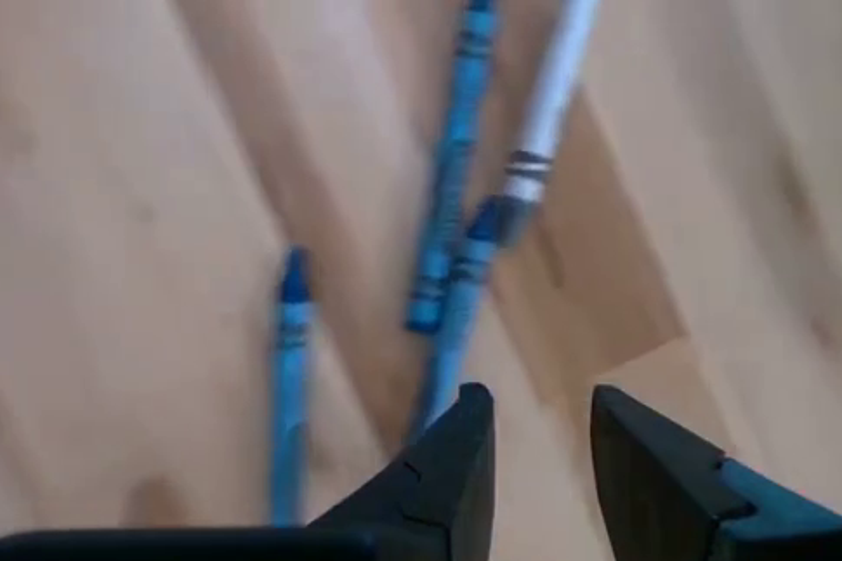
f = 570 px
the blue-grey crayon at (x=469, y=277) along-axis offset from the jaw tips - 2 inches
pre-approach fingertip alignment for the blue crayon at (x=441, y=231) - 1 inch to the left / 1 inch up
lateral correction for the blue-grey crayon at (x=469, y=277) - left
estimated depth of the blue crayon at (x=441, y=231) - 6 inches
